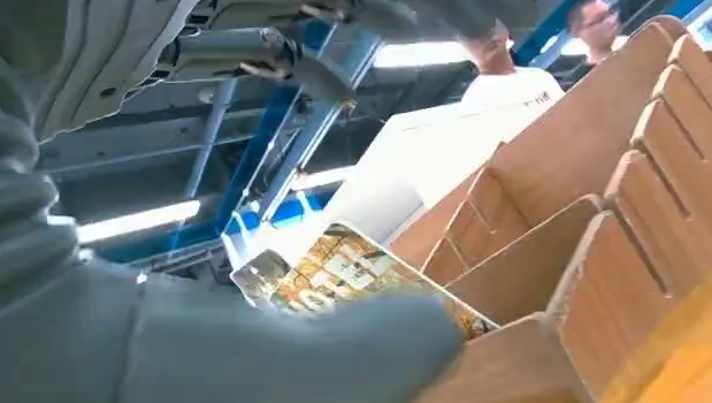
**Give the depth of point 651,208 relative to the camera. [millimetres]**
Approximately 105 mm

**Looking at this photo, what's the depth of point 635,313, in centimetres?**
Approximately 9 cm

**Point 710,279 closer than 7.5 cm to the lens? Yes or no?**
No

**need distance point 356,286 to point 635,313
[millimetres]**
Approximately 61 mm

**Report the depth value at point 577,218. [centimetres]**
Approximately 11 cm

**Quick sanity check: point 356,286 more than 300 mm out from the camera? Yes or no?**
No

